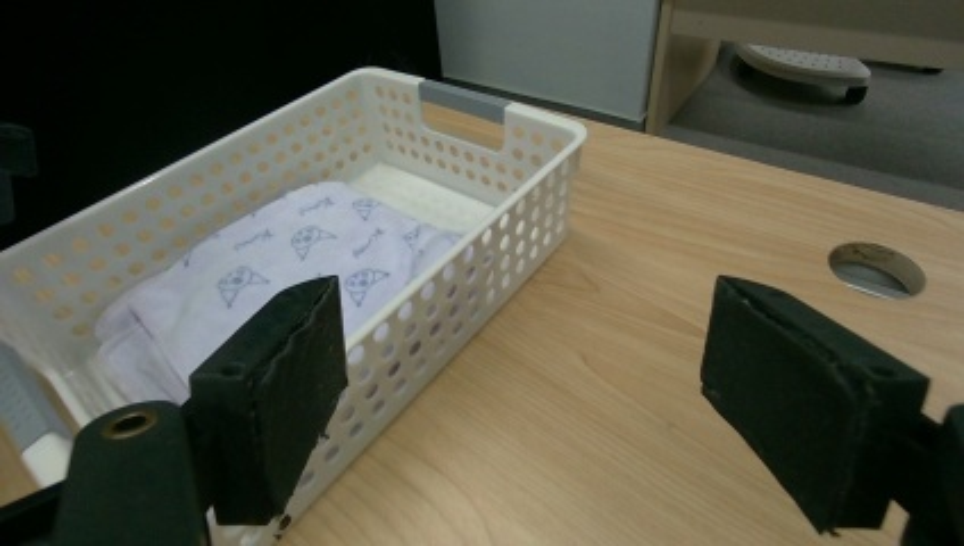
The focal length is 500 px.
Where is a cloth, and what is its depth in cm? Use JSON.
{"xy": [283, 262], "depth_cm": 31.3}
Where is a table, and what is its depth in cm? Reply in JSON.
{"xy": [635, 376], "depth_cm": 26.6}
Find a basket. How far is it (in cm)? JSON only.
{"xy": [535, 205], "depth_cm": 27.6}
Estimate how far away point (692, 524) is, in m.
0.21
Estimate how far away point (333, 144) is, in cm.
39.4
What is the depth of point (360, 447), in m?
0.25
